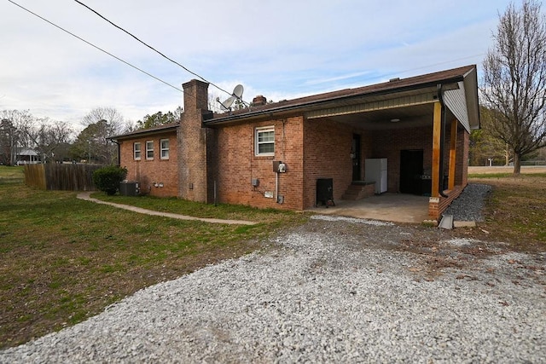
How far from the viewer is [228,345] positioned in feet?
7.70

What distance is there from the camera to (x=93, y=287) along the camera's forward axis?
3699mm

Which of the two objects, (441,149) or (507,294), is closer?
(507,294)

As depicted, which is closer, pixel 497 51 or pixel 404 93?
pixel 404 93

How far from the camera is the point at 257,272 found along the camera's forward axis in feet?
13.4

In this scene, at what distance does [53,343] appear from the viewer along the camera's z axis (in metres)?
2.42

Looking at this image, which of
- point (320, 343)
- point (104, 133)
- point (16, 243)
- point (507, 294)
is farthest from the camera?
point (104, 133)

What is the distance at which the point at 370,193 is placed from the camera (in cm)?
1197

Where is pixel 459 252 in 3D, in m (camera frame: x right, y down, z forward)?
(3.24, 1.23, 4.83)

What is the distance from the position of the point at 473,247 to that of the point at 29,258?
8.06 meters

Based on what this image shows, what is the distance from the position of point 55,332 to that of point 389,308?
327cm

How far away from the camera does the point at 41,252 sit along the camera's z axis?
17.5ft

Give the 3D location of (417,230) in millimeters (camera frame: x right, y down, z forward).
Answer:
(3311, 1114, 6363)

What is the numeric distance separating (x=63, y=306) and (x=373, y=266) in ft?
13.2

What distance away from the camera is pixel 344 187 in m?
11.2

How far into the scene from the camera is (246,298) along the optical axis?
3.23 meters

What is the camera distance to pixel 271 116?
955 centimetres

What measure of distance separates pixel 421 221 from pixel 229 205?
21.8ft

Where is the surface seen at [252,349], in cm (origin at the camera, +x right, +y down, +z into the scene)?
(-17, 138, 229)

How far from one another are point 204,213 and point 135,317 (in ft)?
22.2

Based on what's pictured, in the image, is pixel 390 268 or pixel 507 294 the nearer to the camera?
pixel 507 294

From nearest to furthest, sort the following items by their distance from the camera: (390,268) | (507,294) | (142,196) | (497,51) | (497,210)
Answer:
1. (507,294)
2. (390,268)
3. (497,210)
4. (142,196)
5. (497,51)

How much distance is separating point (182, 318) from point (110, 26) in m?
8.08
